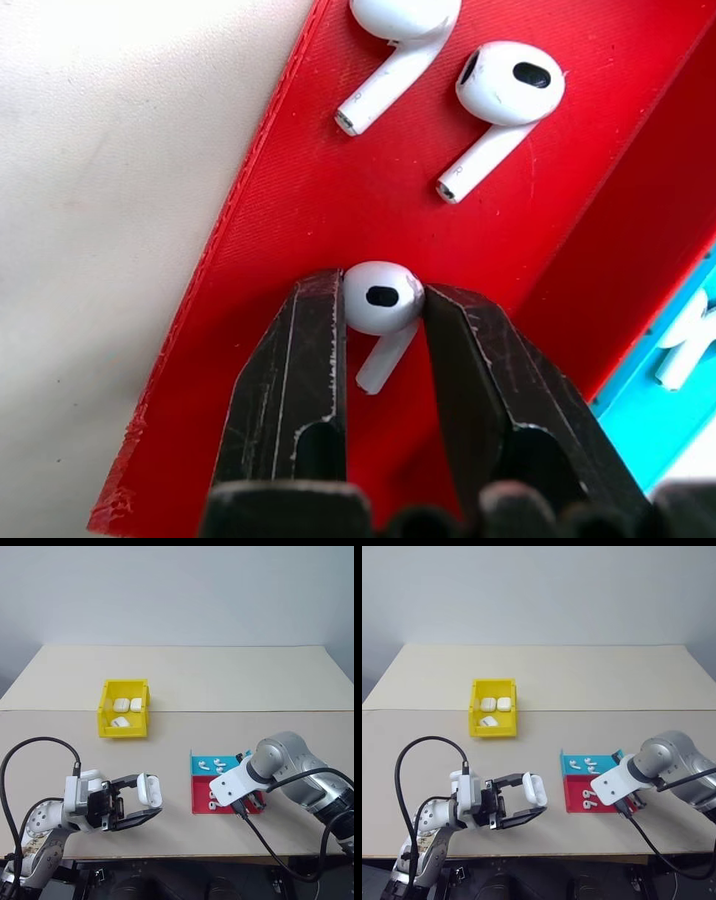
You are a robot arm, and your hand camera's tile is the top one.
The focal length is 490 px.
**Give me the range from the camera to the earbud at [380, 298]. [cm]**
about 9.4 cm

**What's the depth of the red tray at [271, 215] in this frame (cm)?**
about 9.8 cm

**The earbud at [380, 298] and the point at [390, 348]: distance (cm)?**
about 1.5 cm

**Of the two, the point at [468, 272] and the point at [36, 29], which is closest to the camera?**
the point at [36, 29]

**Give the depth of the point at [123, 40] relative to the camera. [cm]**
about 8.4 cm

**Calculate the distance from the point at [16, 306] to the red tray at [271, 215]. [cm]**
about 5.4 cm

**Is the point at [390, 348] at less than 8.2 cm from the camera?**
nope

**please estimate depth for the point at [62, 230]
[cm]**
about 9.3 cm

